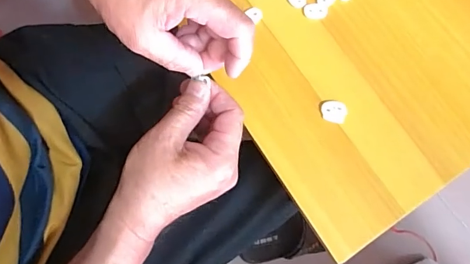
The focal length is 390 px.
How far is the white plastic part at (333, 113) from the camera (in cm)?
36.5
